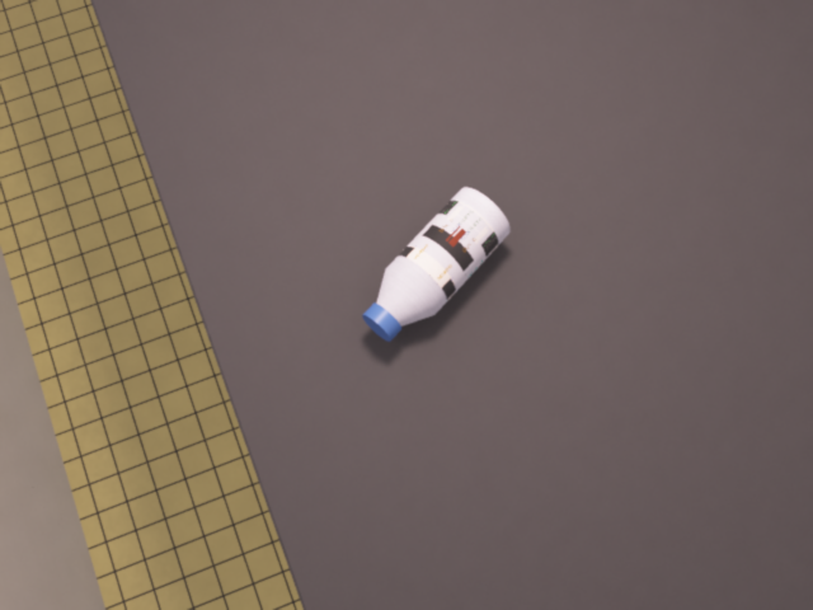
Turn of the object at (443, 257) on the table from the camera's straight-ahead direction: 41 deg
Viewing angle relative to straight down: 19 deg
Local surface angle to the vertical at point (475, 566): 90 deg
